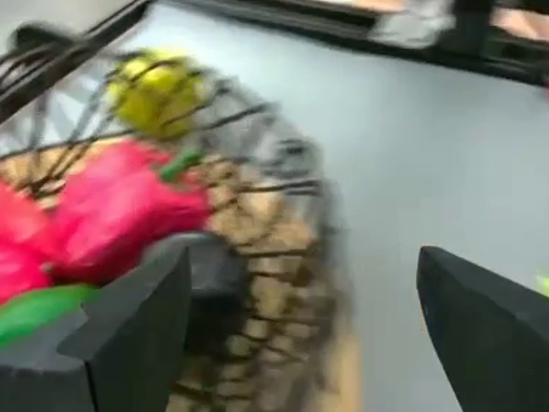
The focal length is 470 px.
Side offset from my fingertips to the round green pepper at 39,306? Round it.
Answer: 0.11 metres left
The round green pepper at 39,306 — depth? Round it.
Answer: 0.20 metres
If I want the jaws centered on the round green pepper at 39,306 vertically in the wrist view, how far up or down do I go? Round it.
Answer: 0.06 metres down
